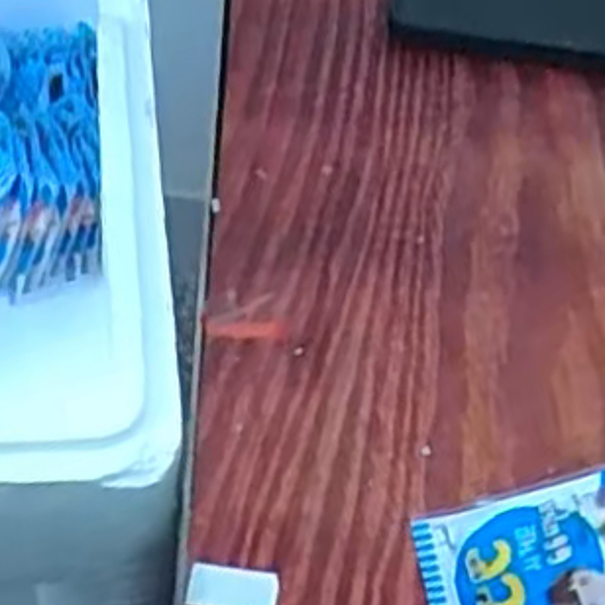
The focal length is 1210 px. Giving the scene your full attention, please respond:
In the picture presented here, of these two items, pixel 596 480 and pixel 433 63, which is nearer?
pixel 596 480

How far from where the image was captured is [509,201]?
573 millimetres

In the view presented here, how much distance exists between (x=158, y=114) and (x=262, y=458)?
7.58 inches

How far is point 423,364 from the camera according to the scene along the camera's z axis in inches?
20.15

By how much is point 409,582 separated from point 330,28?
1.028 ft

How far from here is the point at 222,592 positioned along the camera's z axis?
1.427 feet

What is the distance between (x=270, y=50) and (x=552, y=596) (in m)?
0.325

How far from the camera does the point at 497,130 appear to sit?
0.603m

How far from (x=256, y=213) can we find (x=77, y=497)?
171mm

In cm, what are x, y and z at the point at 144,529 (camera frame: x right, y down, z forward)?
(-6.3, 9.0, 47.3)

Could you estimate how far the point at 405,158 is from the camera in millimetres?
589

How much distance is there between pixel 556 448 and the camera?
487 mm

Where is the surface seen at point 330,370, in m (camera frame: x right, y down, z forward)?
(0.012, 0.028, 0.504)

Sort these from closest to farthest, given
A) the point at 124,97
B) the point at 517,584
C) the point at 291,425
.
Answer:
the point at 517,584
the point at 291,425
the point at 124,97

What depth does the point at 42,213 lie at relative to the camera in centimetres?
70.1

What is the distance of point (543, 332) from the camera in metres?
0.526

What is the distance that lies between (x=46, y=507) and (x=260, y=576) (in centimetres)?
8.7

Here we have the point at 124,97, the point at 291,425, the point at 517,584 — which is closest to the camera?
the point at 517,584

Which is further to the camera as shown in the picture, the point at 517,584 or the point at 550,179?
the point at 550,179

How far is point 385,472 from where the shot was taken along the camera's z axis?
0.475 m

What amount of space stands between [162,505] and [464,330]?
0.502ft

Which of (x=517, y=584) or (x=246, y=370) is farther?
(x=246, y=370)

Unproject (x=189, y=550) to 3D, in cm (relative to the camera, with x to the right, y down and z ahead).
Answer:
(-4.2, 9.3, 44.4)
